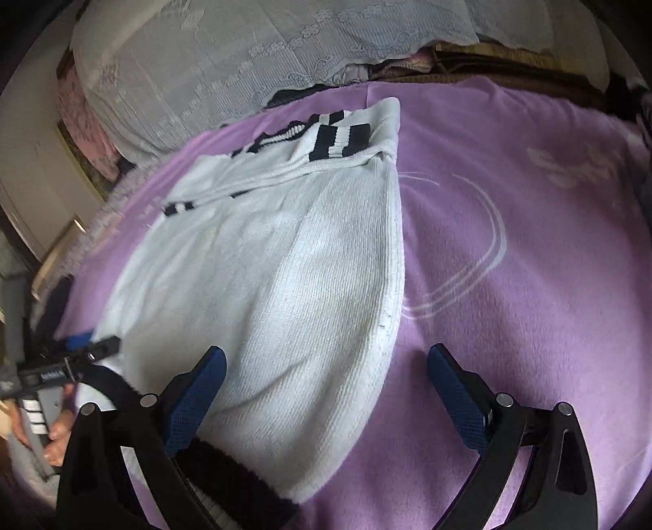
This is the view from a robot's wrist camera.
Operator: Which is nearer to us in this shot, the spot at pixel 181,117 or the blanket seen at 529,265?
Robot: The blanket seen at 529,265.
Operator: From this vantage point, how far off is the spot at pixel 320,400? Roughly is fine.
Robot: 10 cm.
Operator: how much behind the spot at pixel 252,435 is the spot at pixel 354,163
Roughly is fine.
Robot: 13 cm.
